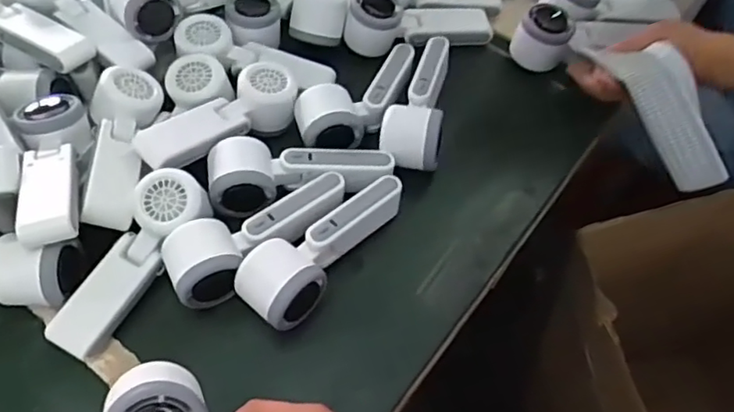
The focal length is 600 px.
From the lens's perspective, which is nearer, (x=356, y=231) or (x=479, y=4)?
(x=356, y=231)

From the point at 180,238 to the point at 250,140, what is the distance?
0.114 metres

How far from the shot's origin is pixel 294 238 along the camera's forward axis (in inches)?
20.04

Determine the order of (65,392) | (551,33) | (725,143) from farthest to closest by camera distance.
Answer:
(725,143) → (551,33) → (65,392)

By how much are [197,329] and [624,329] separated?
1.094 m

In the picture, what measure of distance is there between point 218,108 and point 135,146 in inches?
3.41

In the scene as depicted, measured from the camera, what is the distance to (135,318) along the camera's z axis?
49.3 cm

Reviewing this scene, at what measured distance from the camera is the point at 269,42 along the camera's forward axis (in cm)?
66.9

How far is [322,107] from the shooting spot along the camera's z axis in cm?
56.8

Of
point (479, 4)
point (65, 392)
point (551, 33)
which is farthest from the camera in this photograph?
point (479, 4)

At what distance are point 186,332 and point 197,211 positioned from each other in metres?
0.101

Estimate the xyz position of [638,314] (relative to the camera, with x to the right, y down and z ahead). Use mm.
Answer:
(553, 220, 1217)

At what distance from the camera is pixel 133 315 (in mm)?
493

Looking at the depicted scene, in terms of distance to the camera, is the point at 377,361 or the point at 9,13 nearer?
the point at 377,361

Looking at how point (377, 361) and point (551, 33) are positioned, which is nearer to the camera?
point (377, 361)

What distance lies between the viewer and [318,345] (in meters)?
0.497

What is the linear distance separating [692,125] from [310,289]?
36.4cm

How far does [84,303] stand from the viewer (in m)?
0.475

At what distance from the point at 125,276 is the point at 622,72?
48.3 cm

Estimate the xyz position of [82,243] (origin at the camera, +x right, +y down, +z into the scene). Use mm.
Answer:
(-239, 32, 501)

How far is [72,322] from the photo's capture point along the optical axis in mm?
468

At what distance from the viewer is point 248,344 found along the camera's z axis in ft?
1.622

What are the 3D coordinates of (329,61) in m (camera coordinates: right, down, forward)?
(-0.043, -0.166, 0.685)
